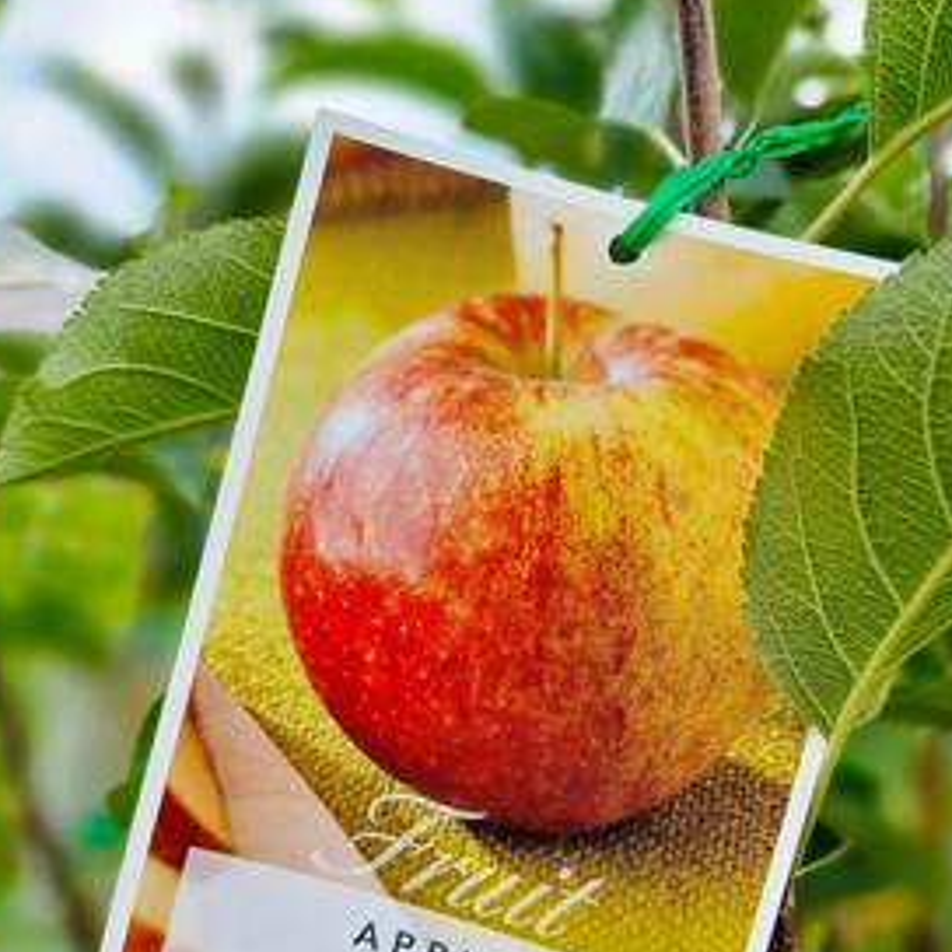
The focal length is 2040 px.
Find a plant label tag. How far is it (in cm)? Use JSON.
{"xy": [488, 645], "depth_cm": 29.8}
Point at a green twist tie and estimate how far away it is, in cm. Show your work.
Pixel: (726, 173)
Endpoints: (607, 250), (862, 103)
Size in pixels = √((862 - 607)² + (250 - 103)²) = 294 px
Actual size ≈ 4.3 cm
Distance from the camera = focal length × actual size / size in pixels = 2040 × 4.3 / 294 = 29.8 cm
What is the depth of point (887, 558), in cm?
28.3
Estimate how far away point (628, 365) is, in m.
0.30
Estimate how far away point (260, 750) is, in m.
0.31
